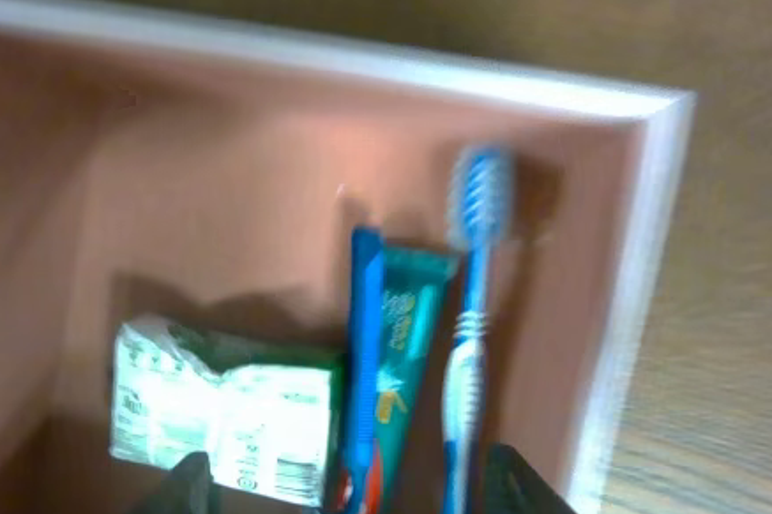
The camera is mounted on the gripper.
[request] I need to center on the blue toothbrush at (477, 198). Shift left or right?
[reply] right
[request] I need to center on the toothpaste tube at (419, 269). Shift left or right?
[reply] right
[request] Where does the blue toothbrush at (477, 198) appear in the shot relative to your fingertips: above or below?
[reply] above
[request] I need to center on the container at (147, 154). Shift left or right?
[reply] left
